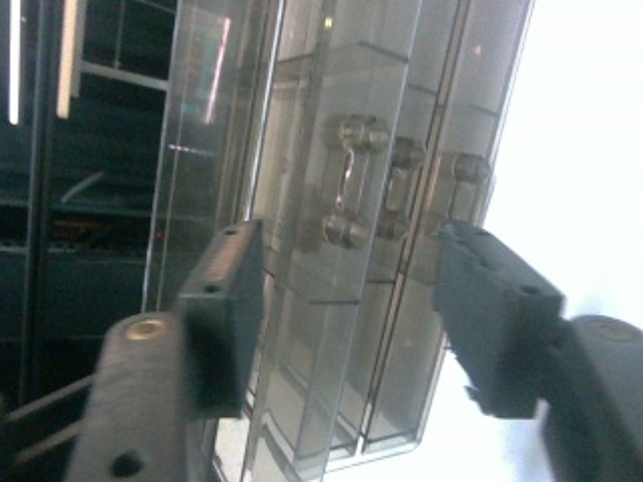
Of pixel (41, 298) and pixel (495, 382), the one in front from the camera's view is pixel (495, 382).
Pixel (5, 123) is more remote from the camera than pixel (39, 191) by 518 millimetres.
When pixel (433, 454) and pixel (633, 87) are compared by camera distance, the farther is pixel (433, 454).
Along the camera's viewing axis, pixel (71, 223) is 1461 millimetres out.
